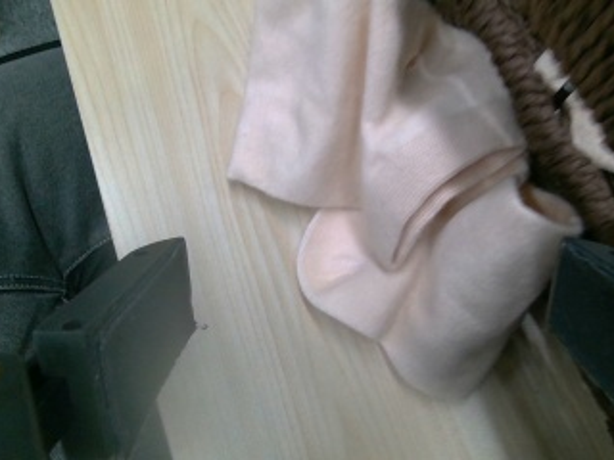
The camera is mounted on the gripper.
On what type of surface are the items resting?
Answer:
A light wood-grain tabletop.
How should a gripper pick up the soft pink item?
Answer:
It should gently pinch a raised fold of the fabric and lift it slowly.
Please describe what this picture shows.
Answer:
Pale pink, sock-like fabric lies on a light wood-grain surface beside a brown woven item, with dark gripper jaws at the sides and dark denim visible on the left.
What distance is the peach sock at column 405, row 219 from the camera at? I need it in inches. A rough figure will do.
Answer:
Approx. 5 inches
